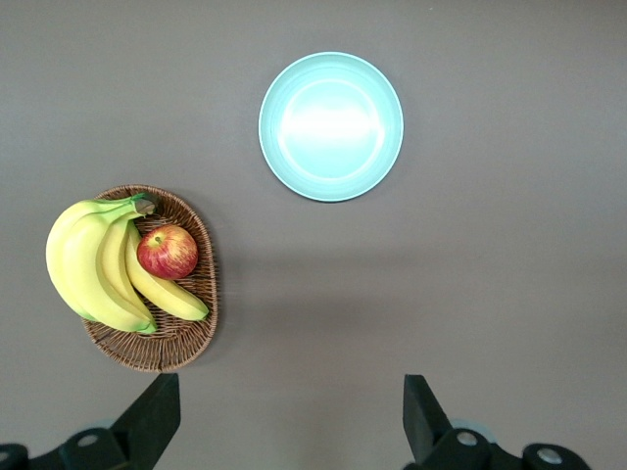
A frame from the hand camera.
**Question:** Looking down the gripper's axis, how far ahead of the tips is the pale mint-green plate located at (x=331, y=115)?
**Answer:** 38.4 cm ahead.

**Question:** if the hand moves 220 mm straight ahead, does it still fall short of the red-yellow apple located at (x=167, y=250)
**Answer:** yes

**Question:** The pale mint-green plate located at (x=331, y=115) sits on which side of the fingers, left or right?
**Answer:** Confirmed: right.

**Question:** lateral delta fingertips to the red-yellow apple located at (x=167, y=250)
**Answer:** Around 18.6 cm left.

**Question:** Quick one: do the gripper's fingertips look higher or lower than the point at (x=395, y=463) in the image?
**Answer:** The gripper's fingertips are higher in the image.

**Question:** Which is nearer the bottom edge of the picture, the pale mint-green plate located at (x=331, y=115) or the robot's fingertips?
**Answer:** The robot's fingertips are closer to the bottom edge than the pale mint-green plate located at (x=331, y=115).

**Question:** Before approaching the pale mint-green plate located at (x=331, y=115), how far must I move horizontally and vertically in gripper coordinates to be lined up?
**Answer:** Shift 3.1 cm right and 20.3 cm up.

